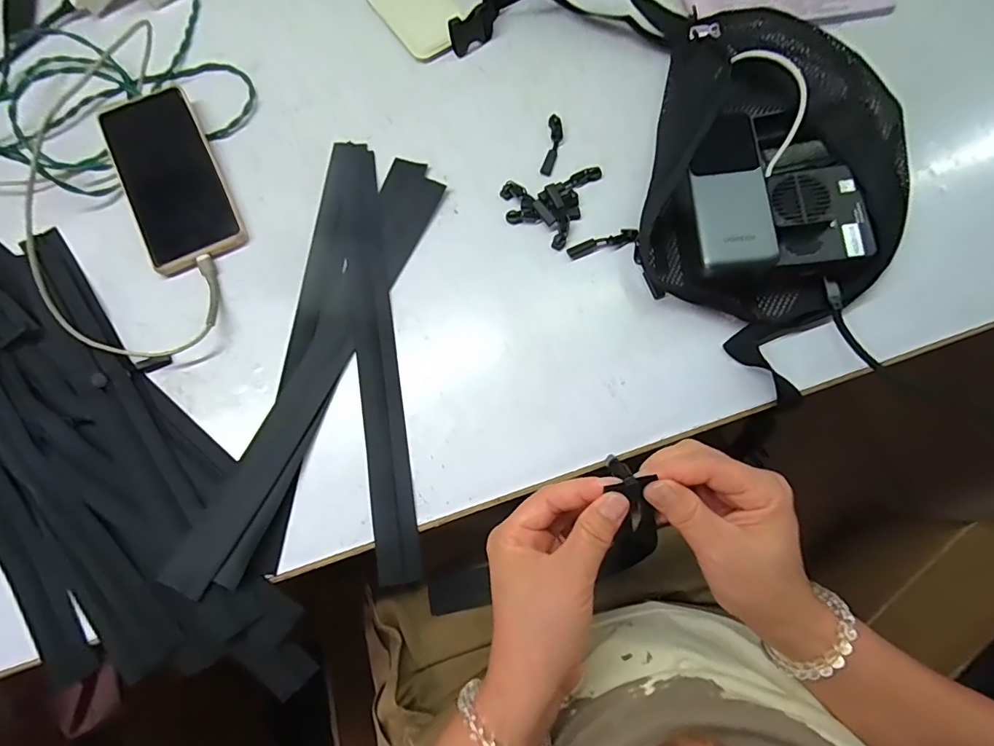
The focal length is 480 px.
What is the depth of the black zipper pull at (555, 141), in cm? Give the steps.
Edge pixels: (558, 115), (547, 176)
Real span across the line of sight ~ 5.4 cm
Span in the image = sqrt((558 - 547)**2 + (176 - 115)**2) = 62 px
Depth = focal length * real span / span in the image = 480 * 5.4 / 62 = 41.8 cm
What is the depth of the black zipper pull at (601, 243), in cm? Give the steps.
Edge pixels: (567, 253), (638, 232)
Real span across the line of sight ~ 6.1 cm
Span in the image = sqrt((638 - 567)**2 + (253 - 232)**2) = 74 px
Depth = focal length * real span / span in the image = 480 * 6.1 / 74 = 39.6 cm
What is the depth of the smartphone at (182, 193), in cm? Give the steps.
Edge pixels: (125, 103), (193, 267)
Real span across the line of sight ~ 15.2 cm
Span in the image = sqrt((193 - 125)**2 + (267 - 103)**2) = 178 px
Depth = focal length * real span / span in the image = 480 * 15.2 / 178 = 41.0 cm
